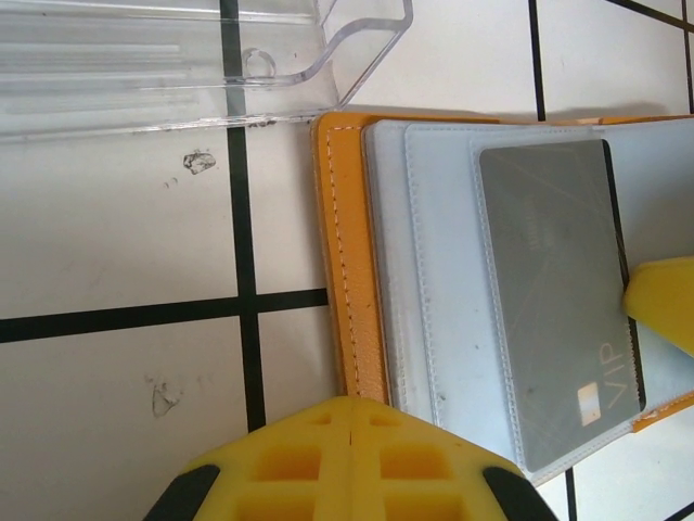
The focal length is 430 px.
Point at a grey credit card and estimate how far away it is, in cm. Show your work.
Location: (555, 236)
Opposite edges: (540, 145), (584, 443)
Size in the image = √((584 - 540)² + (443 - 145)²) = 301 px
Physical size ≈ 8.4 cm
Distance = focal length × physical size / size in the image = 430 × 8.4 / 301 = 12.0 cm
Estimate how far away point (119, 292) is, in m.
0.080
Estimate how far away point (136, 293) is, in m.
0.081
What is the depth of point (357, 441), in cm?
7.2
